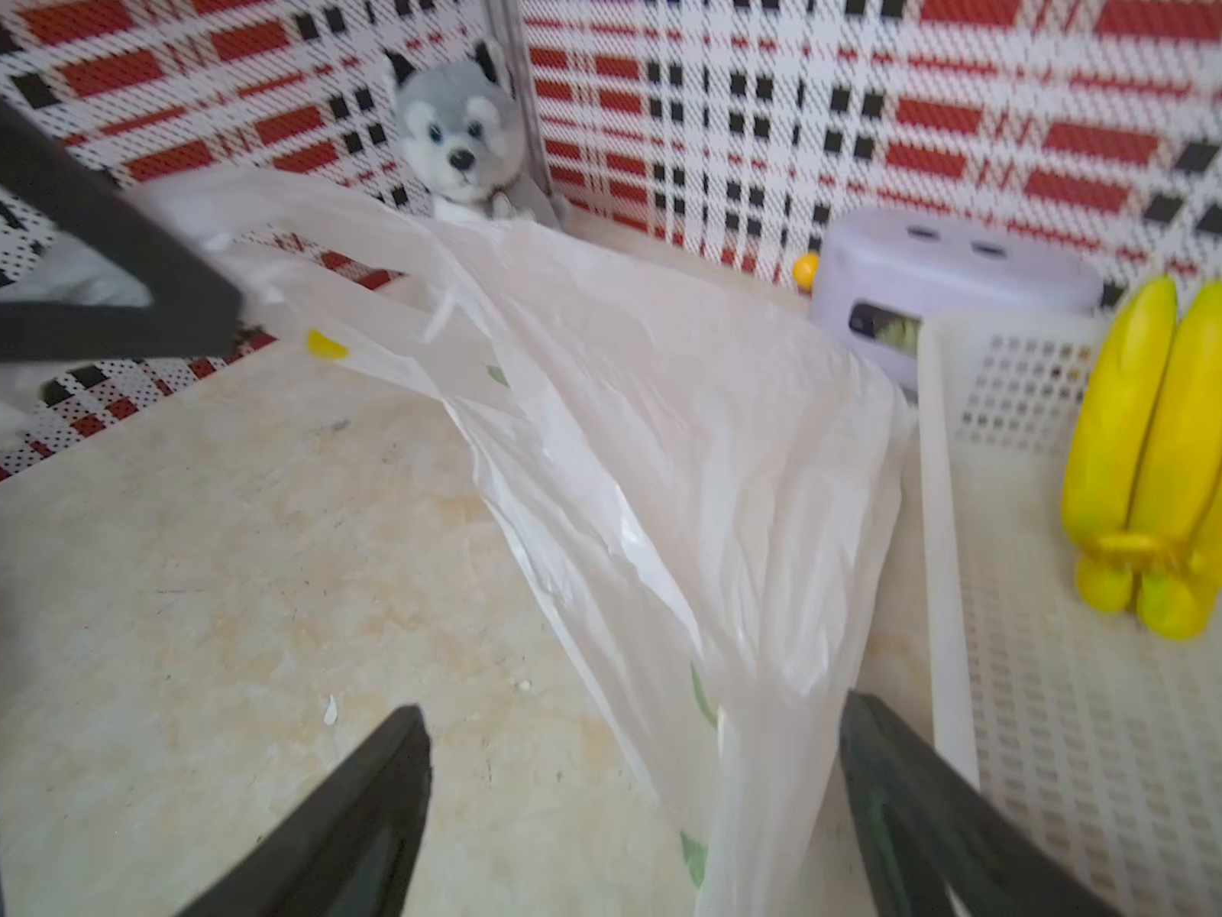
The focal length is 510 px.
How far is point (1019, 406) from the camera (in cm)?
37.6
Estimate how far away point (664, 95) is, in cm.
59.0
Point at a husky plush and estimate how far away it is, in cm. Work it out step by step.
Pixel: (460, 119)
Edge pixels: (408, 165), (522, 120)
Size in pixels = √((522 − 408)² + (165 − 120)²) = 123 px
True size ≈ 11.5 cm
Depth = focal length × true size ÷ size in pixels = 510 × 11.5 ÷ 123 = 47.7 cm
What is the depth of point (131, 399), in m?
0.551
